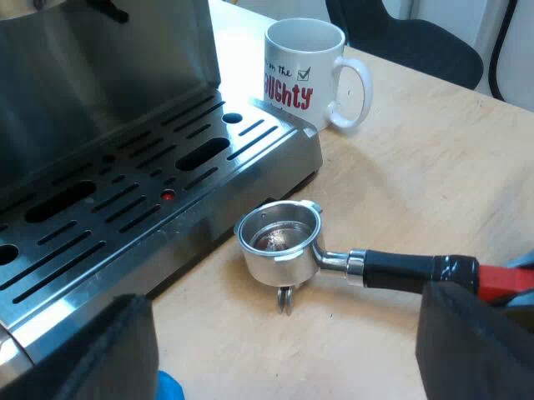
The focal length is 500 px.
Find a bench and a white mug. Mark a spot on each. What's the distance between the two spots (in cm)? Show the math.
Bench: pixel (417, 167), depth ≈ 51.6 cm
White mug: pixel (304, 71), depth ≈ 49.6 cm
Gap across the image ≈ 14.9 cm
Depth gap = 51.6 - 49.6 = 2.0 cm
Total distance = sqrt(gap across the image^2 + depth gap^2) = sqrt(14.9^2 + 2.0^2) = 15.0 cm
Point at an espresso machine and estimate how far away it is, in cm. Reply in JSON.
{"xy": [100, 100], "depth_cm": 41.2}
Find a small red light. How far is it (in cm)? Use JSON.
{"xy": [168, 196], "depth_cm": 38.7}
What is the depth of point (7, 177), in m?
0.375
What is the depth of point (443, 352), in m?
0.106
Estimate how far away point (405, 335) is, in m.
0.368
